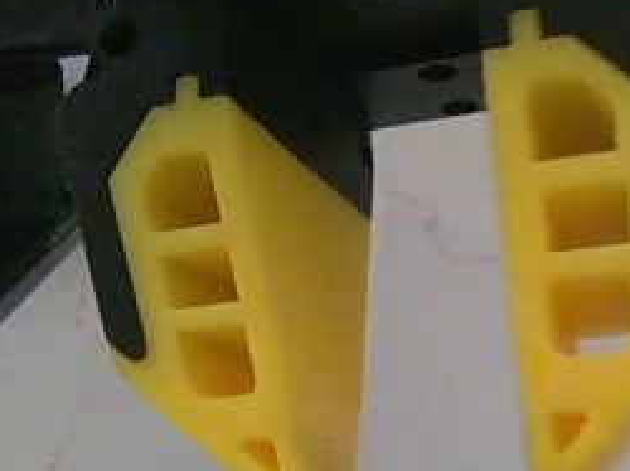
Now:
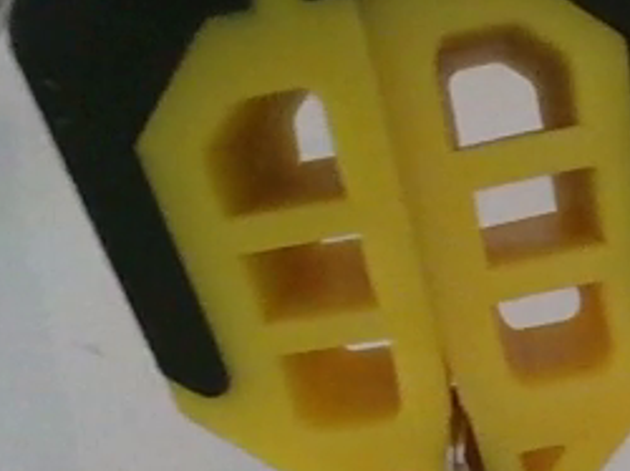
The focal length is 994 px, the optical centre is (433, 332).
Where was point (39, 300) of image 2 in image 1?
hidden
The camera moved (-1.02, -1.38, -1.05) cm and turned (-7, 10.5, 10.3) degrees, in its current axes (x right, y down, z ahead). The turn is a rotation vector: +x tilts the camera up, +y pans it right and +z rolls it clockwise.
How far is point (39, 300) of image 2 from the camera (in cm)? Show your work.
In image 1: hidden, so can't triangulate
Depth ≈ 36.9 cm
